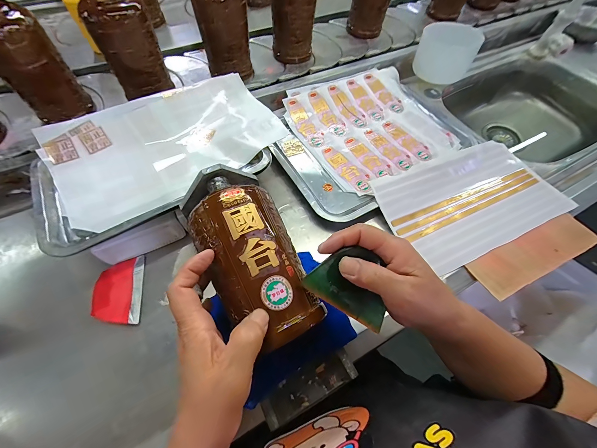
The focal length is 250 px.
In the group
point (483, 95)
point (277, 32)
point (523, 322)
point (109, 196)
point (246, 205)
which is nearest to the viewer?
point (246, 205)

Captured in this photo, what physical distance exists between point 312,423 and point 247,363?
14.3 cm

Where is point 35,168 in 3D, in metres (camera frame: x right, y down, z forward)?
(-0.368, -0.077, 0.355)

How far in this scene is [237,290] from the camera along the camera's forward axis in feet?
0.72

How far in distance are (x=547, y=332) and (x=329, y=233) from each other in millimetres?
1026

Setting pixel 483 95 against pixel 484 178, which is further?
pixel 483 95

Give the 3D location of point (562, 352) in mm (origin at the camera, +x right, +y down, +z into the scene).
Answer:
(881, 427, 846)

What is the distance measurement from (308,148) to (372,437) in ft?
1.37

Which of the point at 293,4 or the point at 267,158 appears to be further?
the point at 293,4

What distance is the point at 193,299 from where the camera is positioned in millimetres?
203

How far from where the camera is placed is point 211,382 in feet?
0.56

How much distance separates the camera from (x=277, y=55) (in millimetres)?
592

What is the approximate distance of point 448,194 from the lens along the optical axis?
46.7 cm

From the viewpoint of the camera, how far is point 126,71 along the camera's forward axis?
1.394 feet

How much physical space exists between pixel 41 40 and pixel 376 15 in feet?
2.19

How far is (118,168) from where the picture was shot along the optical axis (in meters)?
0.38

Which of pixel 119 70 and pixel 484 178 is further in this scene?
pixel 484 178

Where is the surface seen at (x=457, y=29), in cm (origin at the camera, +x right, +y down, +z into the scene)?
(32.0, -38.9, 51.0)

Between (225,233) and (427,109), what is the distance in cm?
53.6

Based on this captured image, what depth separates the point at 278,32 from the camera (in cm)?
54.5

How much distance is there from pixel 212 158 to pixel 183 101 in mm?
134

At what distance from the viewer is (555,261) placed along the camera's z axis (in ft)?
1.19

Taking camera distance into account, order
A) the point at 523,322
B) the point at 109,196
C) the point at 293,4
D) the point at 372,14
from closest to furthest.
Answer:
the point at 109,196 → the point at 293,4 → the point at 372,14 → the point at 523,322
